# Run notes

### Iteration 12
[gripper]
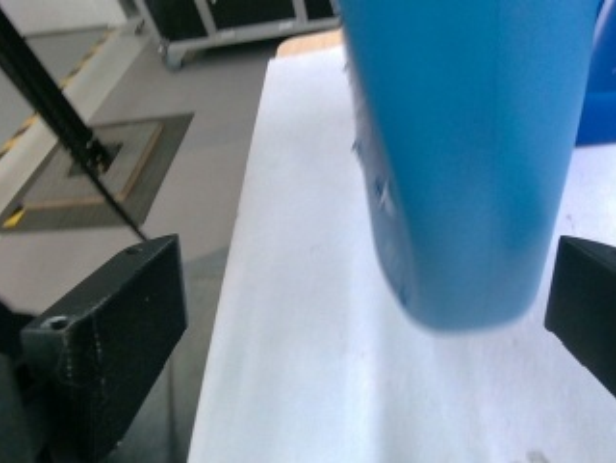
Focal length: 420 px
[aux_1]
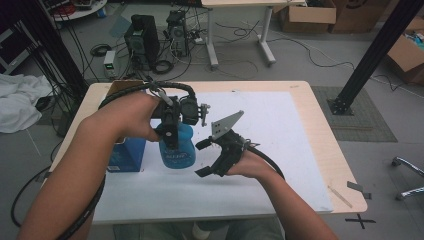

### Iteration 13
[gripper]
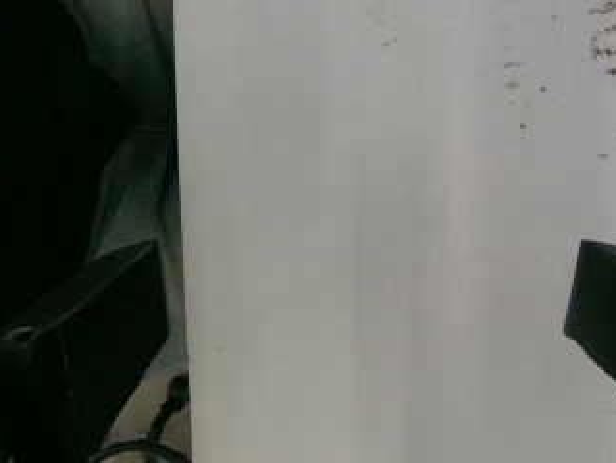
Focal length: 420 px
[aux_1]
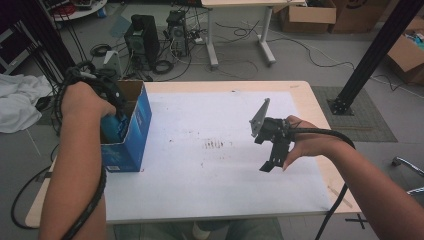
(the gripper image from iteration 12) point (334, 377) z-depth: 21.9 cm
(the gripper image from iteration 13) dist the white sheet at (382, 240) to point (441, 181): 4.3 cm
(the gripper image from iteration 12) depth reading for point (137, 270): 8.3 cm
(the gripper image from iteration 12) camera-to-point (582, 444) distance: 17.5 cm
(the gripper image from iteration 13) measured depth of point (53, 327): 6.3 cm
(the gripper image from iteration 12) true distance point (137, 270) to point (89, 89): 242.5 cm
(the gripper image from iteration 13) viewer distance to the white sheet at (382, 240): 21.7 cm
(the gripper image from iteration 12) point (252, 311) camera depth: 25.8 cm
